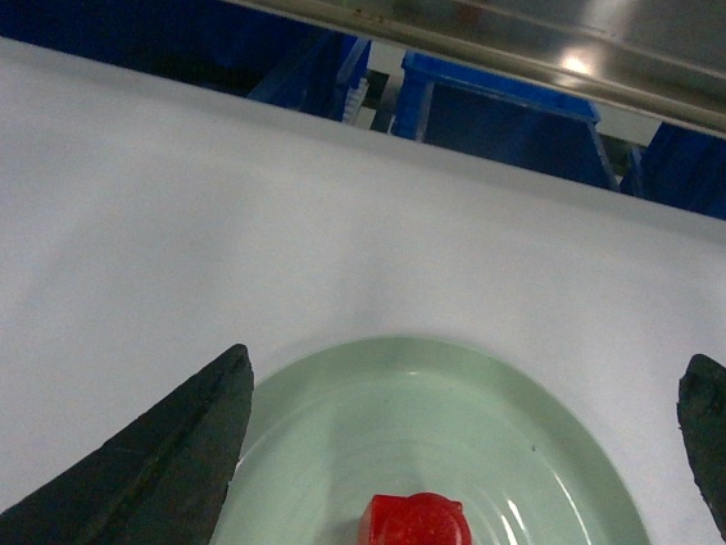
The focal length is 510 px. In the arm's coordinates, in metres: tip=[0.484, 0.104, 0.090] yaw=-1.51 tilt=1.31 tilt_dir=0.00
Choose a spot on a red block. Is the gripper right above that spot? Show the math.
Red block: pixel (416, 522)
Where the gripper would land: (397, 494)
Offset right in the image: about 0.006 m
Offset up in the image: about -0.008 m
Image right, in the arm's axes = (cos(yaw), sin(yaw)) = (cos(-1.51), sin(-1.51)) = (0.061, -0.998)
Image up, in the arm's axes = (-sin(yaw), cos(yaw)) = (0.998, 0.061)
Move = offset right * image right + offset up * image up = 0.006 * (0.061, -0.998) + (-0.008) * (0.998, 0.061) = (-0.008, -0.006) m
Goal = tip + move = (0.484, 0.104) + (-0.008, -0.006) = (0.476, 0.098) m
Distance to move = sqrt((-0.008)^2 + (-0.006)^2) = 0.010 m
Lined up (within 0.02 m)? 0.010 < 0.02, so yes
